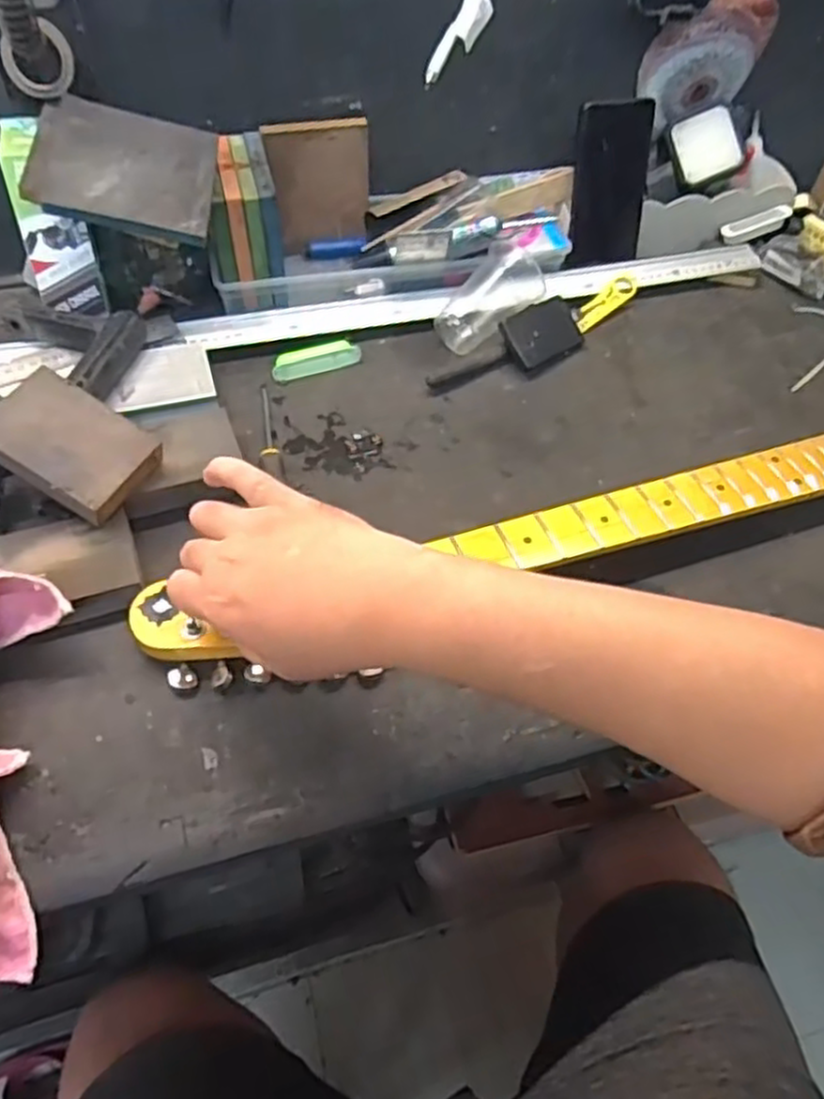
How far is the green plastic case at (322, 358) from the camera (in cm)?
66.1
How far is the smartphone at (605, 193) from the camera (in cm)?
71.5
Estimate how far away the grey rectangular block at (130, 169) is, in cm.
57.5
